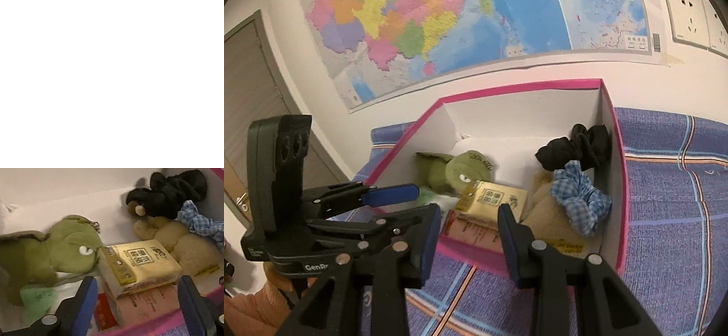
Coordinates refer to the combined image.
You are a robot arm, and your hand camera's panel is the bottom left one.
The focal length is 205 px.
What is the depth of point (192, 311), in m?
0.086
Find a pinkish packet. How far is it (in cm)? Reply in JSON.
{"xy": [148, 305], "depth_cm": 18.6}
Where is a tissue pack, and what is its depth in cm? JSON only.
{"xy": [140, 265], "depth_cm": 19.3}
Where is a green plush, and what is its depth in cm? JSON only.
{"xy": [43, 253], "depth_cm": 18.2}
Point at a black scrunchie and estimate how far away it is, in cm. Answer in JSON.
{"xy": [170, 193], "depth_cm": 25.2}
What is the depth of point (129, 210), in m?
0.300
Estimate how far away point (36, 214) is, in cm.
28.0
